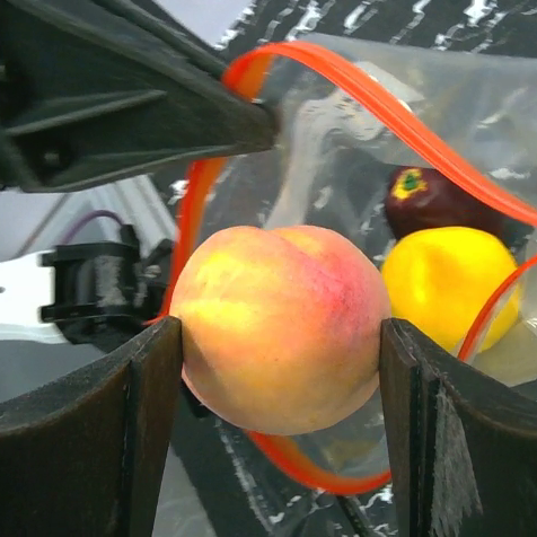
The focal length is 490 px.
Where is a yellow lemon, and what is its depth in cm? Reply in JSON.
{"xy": [441, 283], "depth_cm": 26.8}
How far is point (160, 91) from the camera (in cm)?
14.5
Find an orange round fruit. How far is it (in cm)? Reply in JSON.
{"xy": [281, 323], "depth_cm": 12.6}
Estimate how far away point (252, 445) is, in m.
0.43
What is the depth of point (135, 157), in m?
0.16
